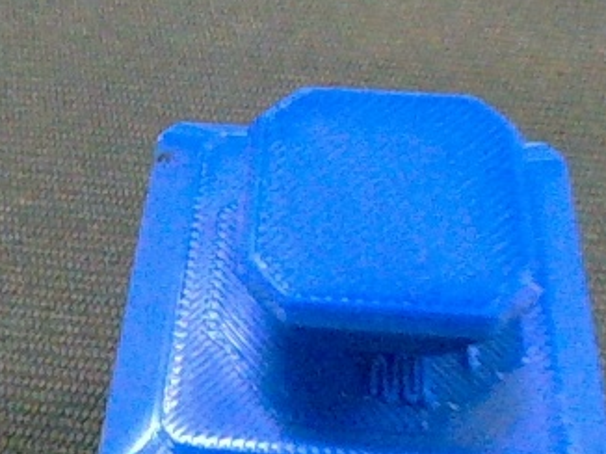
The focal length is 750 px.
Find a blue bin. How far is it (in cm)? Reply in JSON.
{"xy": [355, 434], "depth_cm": 6.6}
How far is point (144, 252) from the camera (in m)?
0.082
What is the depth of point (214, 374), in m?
0.070
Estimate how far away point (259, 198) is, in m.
0.064
